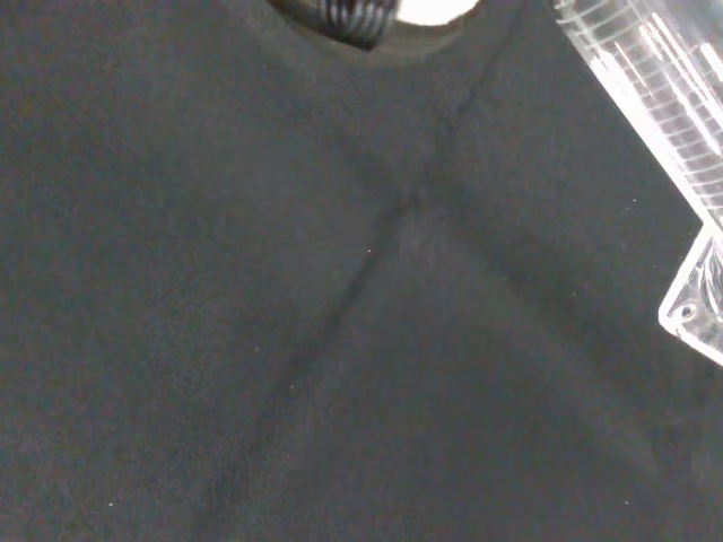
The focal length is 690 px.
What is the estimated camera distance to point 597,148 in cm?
35.6

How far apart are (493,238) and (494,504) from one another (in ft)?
0.380

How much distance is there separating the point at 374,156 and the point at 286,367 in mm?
92

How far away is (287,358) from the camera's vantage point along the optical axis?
25.0 cm

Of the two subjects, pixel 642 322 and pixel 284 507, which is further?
pixel 642 322

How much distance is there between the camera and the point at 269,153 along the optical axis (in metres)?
0.253

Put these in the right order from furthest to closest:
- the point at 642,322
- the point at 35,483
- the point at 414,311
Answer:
the point at 642,322
the point at 414,311
the point at 35,483

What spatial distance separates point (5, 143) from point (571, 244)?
248mm

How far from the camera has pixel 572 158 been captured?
345 mm

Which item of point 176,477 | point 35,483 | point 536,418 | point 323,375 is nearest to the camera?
point 35,483

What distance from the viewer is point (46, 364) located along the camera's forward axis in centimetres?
20.7

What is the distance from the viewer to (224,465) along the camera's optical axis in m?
0.234

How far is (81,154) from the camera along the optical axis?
0.712 feet

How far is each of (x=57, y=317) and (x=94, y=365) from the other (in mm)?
18

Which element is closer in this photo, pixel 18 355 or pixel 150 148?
pixel 18 355

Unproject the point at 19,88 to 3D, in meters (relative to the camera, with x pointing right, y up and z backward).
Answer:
(-0.103, 0.055, -0.209)

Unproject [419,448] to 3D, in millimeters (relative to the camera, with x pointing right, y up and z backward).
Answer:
(22, -72, -280)

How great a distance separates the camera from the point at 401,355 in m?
0.278

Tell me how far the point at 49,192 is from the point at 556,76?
0.242m

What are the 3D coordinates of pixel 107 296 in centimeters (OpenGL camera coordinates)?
(-8.1, -0.8, -21.8)

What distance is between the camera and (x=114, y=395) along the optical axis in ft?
0.712
